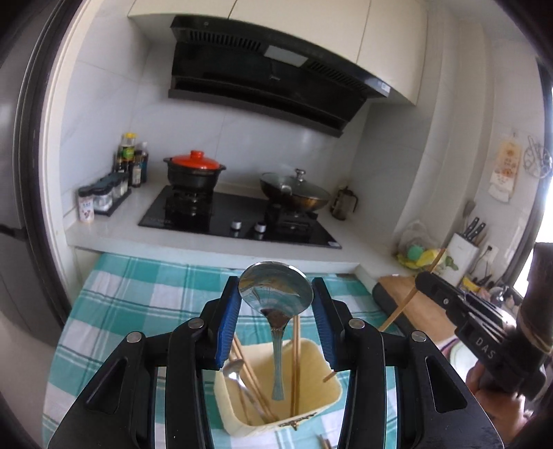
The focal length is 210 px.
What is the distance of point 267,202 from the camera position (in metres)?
1.067

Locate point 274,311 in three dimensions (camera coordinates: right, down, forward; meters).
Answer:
(0.000, 0.044, 0.108)

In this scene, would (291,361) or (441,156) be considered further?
(441,156)

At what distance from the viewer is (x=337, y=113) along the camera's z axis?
89.1 cm

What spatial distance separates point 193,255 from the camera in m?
0.561

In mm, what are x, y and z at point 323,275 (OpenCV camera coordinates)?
(167, 159, 709)

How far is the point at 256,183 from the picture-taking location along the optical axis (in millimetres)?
1120

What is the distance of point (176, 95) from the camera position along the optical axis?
0.734m

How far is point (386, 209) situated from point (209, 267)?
815 millimetres

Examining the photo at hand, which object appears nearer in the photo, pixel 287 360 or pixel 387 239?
pixel 287 360

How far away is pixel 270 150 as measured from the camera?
1.054m

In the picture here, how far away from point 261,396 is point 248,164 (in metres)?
1.007

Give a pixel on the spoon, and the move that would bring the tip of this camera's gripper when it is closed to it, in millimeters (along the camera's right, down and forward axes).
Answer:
(275, 294), offset (1, 0, -20)

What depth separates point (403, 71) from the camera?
2.040 ft

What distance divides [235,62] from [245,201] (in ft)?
2.107

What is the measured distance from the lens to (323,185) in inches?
47.88

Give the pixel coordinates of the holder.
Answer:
(316, 380)

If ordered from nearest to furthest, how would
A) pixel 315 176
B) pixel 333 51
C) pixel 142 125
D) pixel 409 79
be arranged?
pixel 333 51 → pixel 409 79 → pixel 142 125 → pixel 315 176

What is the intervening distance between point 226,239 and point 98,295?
418 mm
